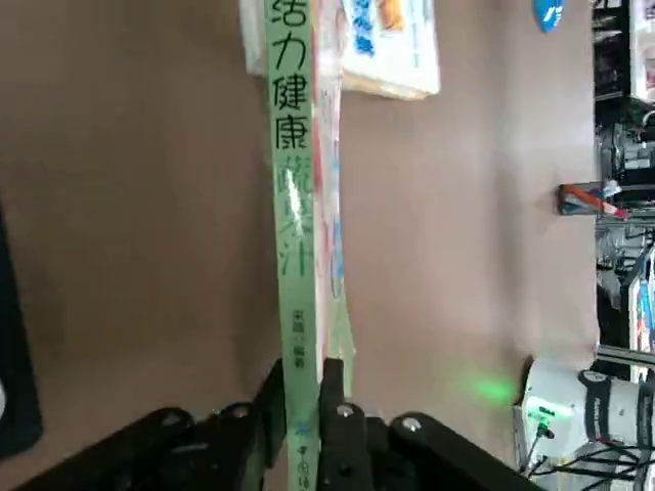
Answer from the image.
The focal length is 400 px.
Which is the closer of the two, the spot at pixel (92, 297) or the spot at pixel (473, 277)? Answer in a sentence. For the spot at pixel (92, 297) versus the spot at pixel (473, 277), closer to the camera is the spot at pixel (92, 297).
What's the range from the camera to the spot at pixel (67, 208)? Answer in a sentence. Measured from the camera, the spot at pixel (67, 208) is 244mm away.
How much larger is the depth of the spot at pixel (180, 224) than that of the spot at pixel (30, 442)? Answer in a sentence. The extra depth of the spot at pixel (180, 224) over the spot at pixel (30, 442) is 65mm.
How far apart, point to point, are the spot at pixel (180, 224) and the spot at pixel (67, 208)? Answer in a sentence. The 3D distance between the spot at pixel (180, 224) and the spot at pixel (67, 208) comes to 74mm.
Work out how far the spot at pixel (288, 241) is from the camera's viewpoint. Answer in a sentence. The distance between the lens and the spot at pixel (288, 241) is 112mm.
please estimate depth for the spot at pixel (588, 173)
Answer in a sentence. From the look of it, the spot at pixel (588, 173) is 1230mm from the camera.
